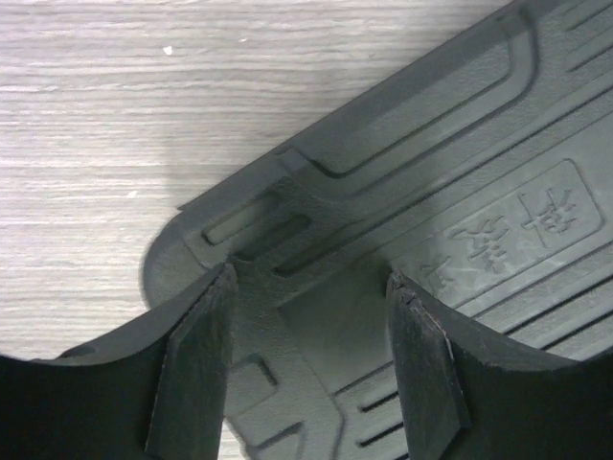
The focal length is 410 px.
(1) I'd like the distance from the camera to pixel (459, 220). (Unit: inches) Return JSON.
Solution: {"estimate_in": 5.5}
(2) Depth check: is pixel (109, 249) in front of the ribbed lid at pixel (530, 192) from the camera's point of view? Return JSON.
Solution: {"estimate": false}
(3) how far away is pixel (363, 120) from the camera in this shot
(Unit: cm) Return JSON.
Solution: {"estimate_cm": 13.1}
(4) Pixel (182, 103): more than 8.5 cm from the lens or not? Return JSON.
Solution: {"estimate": true}
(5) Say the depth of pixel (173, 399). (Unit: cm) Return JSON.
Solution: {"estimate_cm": 8.0}
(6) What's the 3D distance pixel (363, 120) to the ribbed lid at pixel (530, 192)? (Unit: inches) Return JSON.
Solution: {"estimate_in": 2.4}
